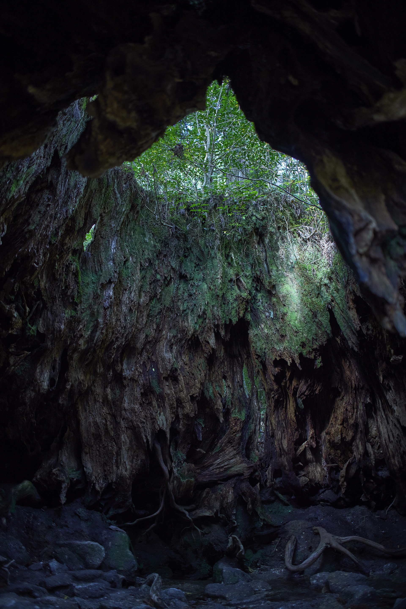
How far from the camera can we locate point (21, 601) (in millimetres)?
3197

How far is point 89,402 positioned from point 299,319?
3.96 meters

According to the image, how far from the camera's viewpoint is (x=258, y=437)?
6961mm

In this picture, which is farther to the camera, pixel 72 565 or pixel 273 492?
pixel 273 492

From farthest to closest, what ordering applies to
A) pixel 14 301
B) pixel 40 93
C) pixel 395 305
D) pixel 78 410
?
pixel 78 410
pixel 14 301
pixel 40 93
pixel 395 305

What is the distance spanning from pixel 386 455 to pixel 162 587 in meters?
3.73

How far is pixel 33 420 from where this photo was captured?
5.02 metres

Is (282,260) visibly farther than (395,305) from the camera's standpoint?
Yes

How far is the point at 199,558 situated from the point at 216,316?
407 cm

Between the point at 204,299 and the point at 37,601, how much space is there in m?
5.04

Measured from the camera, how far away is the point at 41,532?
15.5ft

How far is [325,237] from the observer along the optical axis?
6.81 meters

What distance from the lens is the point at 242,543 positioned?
569 cm

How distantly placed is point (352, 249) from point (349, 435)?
198 inches

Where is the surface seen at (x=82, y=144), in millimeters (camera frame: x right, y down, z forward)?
(-846, -1128, 2488)

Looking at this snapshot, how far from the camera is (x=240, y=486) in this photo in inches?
246

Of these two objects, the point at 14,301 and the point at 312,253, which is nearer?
the point at 14,301

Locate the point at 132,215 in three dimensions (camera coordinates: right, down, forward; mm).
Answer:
(-1382, -1726, 6879)

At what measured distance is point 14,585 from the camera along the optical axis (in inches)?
139

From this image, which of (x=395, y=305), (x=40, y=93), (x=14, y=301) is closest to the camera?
(x=395, y=305)

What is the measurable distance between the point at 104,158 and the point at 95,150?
9cm

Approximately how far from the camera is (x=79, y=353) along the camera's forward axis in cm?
532

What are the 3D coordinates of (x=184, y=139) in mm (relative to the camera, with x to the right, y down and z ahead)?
(-440, -3881, 8297)
